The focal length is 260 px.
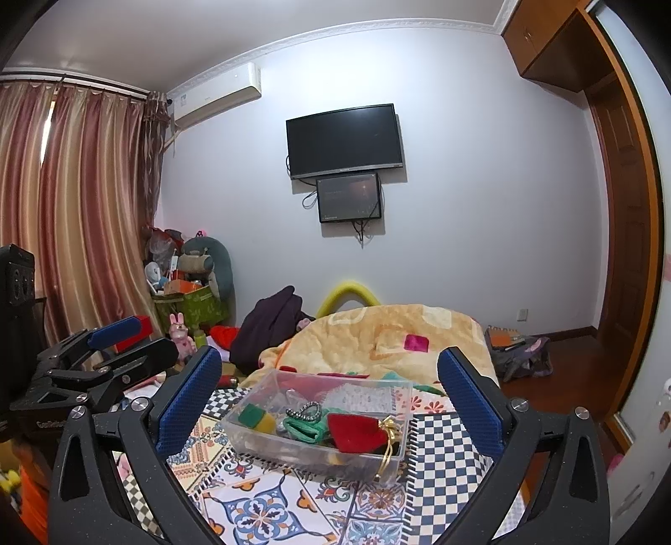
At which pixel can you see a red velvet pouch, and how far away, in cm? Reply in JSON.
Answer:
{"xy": [357, 432], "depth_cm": 27.8}

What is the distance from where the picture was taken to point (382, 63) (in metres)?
1.316

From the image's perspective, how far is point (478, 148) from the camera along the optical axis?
4.315 feet

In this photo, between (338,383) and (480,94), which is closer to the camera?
(338,383)

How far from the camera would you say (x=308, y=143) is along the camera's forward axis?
1.513m

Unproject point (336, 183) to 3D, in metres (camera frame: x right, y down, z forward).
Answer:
(0.058, -0.582, 1.531)

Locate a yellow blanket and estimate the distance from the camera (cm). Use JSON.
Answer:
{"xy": [378, 336], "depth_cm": 88.0}

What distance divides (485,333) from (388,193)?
1151mm

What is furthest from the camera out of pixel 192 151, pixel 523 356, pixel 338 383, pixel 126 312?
pixel 192 151

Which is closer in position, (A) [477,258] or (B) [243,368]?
(B) [243,368]

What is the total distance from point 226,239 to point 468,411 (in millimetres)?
2013

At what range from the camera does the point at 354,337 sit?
909 millimetres

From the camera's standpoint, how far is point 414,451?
0.994ft

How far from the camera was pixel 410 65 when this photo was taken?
4.177 feet

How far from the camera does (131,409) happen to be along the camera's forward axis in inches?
2.35

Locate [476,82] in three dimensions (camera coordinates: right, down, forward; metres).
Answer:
(1.031, -1.355, 1.186)

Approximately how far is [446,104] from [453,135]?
9.38 inches

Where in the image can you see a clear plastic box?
(399,457)

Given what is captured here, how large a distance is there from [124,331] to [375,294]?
5.267 feet

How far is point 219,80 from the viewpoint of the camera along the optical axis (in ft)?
4.813
